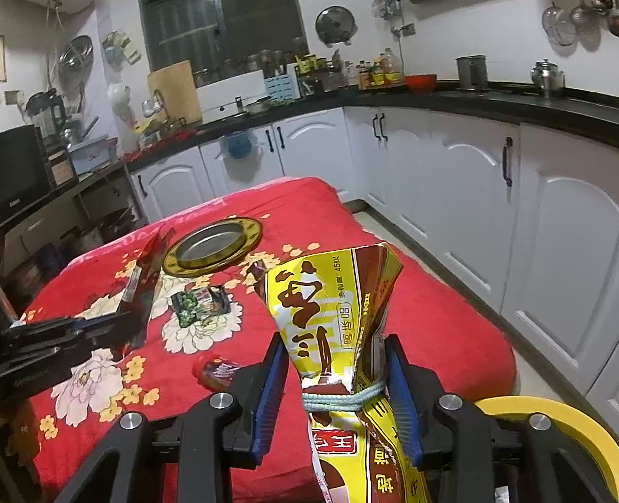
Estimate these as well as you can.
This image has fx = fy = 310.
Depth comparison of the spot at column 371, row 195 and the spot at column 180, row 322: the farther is the spot at column 371, row 195.
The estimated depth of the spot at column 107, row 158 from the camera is 1329 mm.
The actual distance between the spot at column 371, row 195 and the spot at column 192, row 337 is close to 1465 mm.
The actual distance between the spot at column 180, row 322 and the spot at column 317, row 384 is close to 327 mm.
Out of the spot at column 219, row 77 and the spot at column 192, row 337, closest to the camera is the spot at column 192, row 337.
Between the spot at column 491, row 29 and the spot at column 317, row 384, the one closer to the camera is the spot at column 317, row 384.
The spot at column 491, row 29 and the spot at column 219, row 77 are 1741 mm apart.
